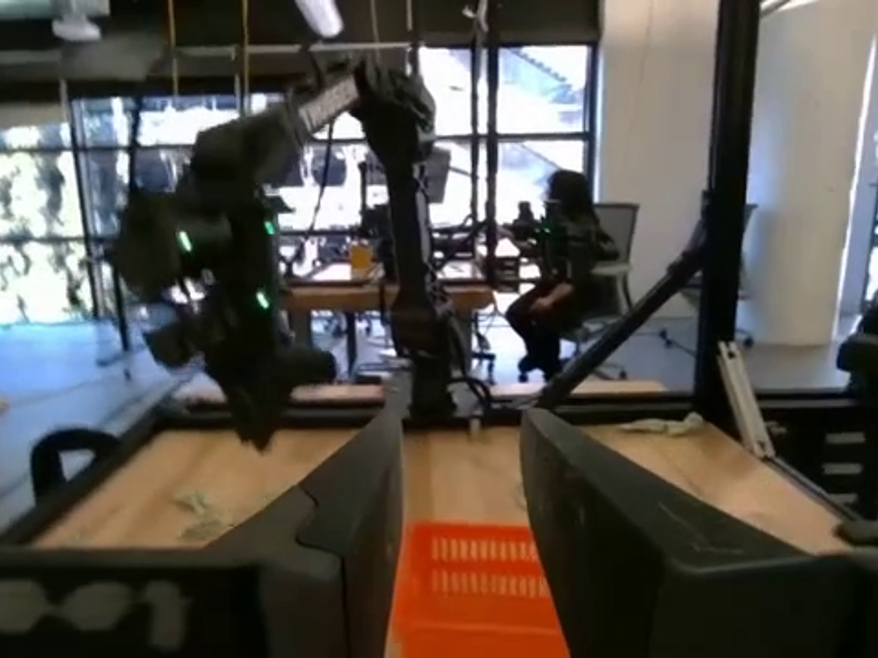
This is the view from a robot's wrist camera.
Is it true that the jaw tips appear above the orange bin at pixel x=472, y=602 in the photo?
Yes.
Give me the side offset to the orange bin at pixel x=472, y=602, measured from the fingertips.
Looks like 3.2 centimeters right.
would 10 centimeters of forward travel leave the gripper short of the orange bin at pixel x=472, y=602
Yes
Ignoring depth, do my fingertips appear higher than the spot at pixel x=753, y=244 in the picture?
No.
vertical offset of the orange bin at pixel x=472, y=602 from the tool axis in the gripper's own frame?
You'd move 27.3 centimeters down.
